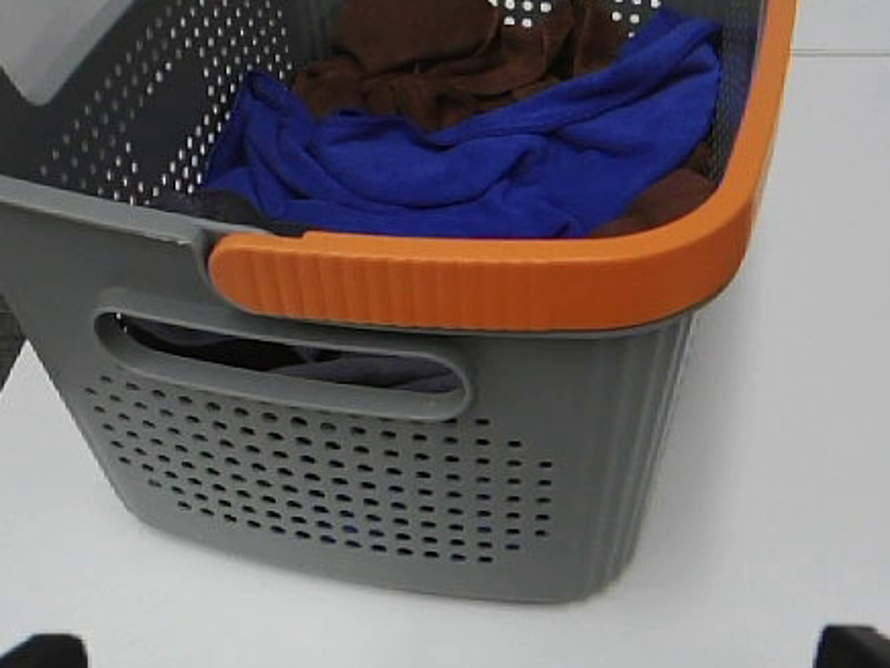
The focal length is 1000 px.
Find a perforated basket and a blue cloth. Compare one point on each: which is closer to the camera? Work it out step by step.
Perforated basket: at (497, 487), depth ≈ 34.0 cm
Blue cloth: at (556, 164), depth ≈ 51.6 cm
Compare the depths: 34.0 < 51.6
Closer to the camera: perforated basket
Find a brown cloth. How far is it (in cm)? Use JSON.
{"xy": [433, 58], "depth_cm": 56.6}
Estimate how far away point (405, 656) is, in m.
0.397
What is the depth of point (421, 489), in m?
0.353
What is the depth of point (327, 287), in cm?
26.6
